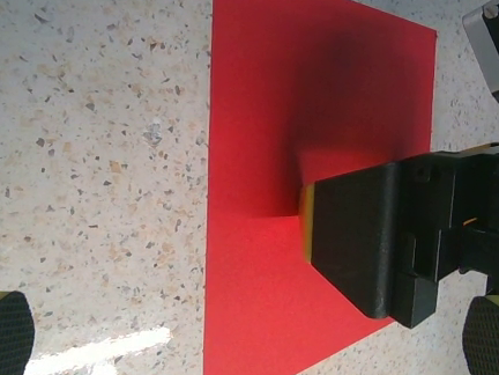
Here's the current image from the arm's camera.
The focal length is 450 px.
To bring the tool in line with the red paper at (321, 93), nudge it right.
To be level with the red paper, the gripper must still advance 152 millimeters.
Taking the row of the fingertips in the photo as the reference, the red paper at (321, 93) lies above it.
